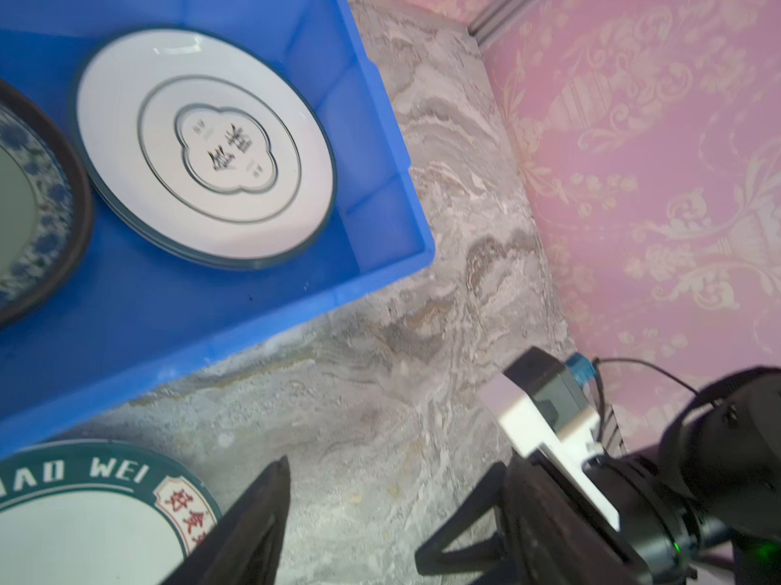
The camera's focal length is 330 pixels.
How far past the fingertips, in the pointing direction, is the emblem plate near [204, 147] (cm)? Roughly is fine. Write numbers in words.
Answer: Twenty-one centimetres.
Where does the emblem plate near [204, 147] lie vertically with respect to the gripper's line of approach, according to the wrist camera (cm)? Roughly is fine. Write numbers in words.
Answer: Up: six centimetres.
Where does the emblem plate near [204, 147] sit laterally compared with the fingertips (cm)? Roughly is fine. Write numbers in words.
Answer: Left: fifteen centimetres.
